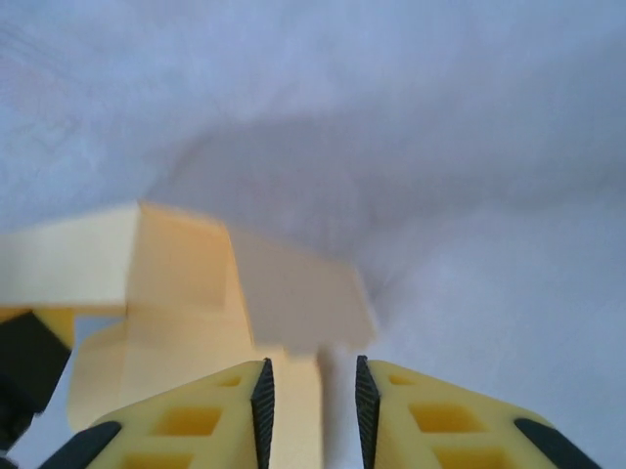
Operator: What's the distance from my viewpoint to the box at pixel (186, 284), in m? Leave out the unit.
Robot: 0.157
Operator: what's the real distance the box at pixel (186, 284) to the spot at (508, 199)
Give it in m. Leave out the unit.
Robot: 0.147
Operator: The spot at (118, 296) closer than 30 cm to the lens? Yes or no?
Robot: yes
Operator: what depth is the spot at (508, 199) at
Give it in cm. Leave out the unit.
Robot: 17.4
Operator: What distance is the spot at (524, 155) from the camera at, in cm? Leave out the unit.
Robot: 17.4
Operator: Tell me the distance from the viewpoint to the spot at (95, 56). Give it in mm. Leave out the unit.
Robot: 389
